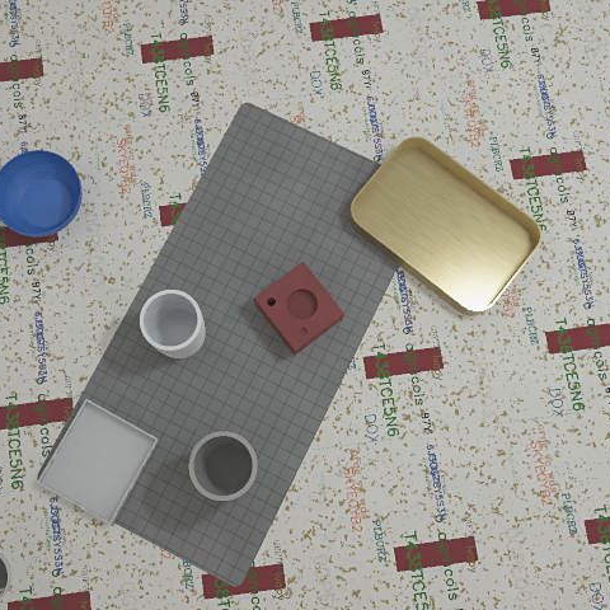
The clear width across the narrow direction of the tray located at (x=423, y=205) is 11.8 centimetres.
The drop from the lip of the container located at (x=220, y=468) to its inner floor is 8.0 centimetres.
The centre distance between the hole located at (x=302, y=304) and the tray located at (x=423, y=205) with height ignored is 17.7 centimetres.
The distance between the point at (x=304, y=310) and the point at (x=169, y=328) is 14.4 centimetres.
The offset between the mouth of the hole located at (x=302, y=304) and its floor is 1.0 centimetres.
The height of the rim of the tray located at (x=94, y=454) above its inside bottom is 1.0 centimetres.
